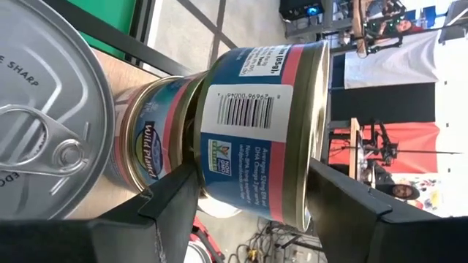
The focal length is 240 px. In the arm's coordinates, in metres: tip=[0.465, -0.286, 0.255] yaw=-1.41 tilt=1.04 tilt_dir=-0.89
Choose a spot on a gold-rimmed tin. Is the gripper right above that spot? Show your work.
Gold-rimmed tin: at (154, 147)
Spot straight below the gripper: (188, 166)
Offset right in the image ≈ -0.023 m
Offset up in the image ≈ 0.011 m
Image right, in the arm's axes = (cos(yaw), sin(yaw)) = (cos(-1.41), sin(-1.41)) = (0.160, -0.987)
Image up, in the arm's axes = (-sin(yaw), cos(yaw)) = (0.987, 0.160)
Move = offset right × image right + offset up × image up = -0.023 × (0.160, -0.987) + 0.011 × (0.987, 0.160) = (0.007, 0.024) m
New position = tip + move = (0.465, -0.286) + (0.007, 0.024) = (0.472, -0.262) m
Distance to move = √(0.007² + 0.024²) = 0.025 m
Lined up (within 0.02 m)? 0.025 ≥ 0.02, so no
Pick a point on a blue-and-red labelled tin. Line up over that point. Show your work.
Blue-and-red labelled tin: at (256, 124)
Spot straight below the gripper: (188, 166)
Offset right in the image ≈ -0.022 m (measured in the arm's xy plane; from this camera angle, the point appears right of the landing spot)
Offset up in the image ≈ 0.019 m
Image right, in the arm's axes = (cos(yaw), sin(yaw)) = (cos(-1.41), sin(-1.41)) = (0.160, -0.987)
Image up, in the arm's axes = (-sin(yaw), cos(yaw)) = (0.987, 0.160)
Move = offset right × image right + offset up × image up = -0.022 × (0.160, -0.987) + 0.019 × (0.987, 0.160) = (0.015, 0.025) m
New position = tip + move = (0.465, -0.286) + (0.015, 0.025) = (0.480, -0.261) m
Distance to move = √(0.015² + 0.025²) = 0.029 m
Lined up to begin with (within 0.02 m)? 0.029 ≥ 0.02, so no
